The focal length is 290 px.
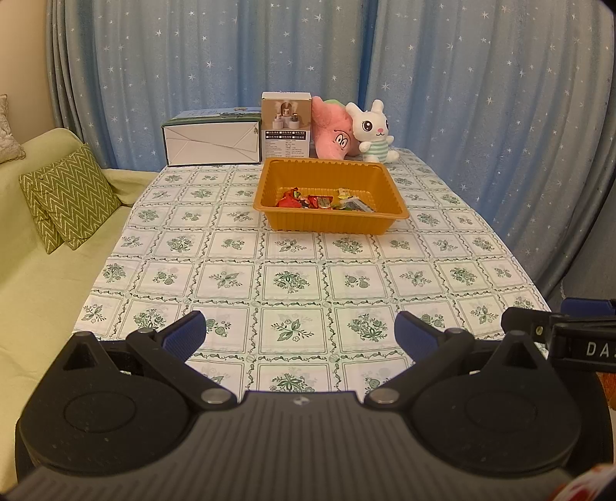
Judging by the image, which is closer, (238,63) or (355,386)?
(355,386)

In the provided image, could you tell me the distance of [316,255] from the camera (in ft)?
1.599

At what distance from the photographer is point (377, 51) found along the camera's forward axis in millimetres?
757

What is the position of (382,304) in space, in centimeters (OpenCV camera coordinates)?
(12.1, 8.9, 40.5)

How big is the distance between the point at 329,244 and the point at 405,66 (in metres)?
0.702

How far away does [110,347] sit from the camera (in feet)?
0.259

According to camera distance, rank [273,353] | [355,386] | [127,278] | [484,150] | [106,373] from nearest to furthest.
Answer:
[106,373] → [355,386] → [273,353] → [127,278] → [484,150]

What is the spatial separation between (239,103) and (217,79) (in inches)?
5.33

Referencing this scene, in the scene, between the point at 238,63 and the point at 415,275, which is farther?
the point at 238,63

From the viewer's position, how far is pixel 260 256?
47.9 centimetres

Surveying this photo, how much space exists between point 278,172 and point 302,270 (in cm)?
27.8

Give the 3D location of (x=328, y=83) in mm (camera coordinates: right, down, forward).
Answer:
(92, -536, 851)

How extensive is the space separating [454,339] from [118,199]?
4.861 feet

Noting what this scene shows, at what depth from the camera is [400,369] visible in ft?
1.050

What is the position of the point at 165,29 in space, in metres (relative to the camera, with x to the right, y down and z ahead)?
(-0.544, -0.863, 0.820)

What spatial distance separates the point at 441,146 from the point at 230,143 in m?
0.783

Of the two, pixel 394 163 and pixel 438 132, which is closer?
pixel 394 163

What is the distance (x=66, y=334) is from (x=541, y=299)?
1237 millimetres

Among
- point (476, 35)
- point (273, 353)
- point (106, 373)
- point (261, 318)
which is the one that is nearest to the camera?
point (106, 373)

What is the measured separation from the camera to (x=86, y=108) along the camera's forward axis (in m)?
1.043

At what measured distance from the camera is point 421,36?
2.290 ft

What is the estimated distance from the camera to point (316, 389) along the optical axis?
0.303 m

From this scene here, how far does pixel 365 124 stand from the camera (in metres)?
0.721
